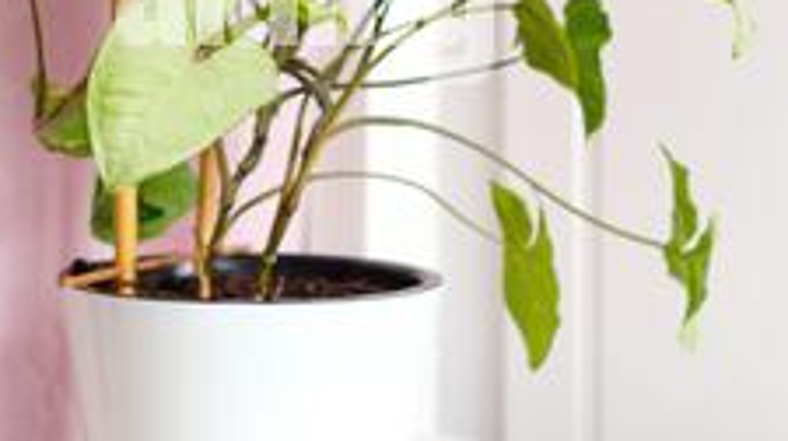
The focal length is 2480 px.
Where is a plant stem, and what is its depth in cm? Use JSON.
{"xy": [506, 166], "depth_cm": 108.7}
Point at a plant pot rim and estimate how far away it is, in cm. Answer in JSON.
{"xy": [288, 267], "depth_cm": 110.4}
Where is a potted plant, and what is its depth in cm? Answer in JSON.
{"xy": [274, 85], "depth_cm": 94.3}
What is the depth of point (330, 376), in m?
0.981
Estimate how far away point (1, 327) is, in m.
1.205
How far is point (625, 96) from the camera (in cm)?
138.4
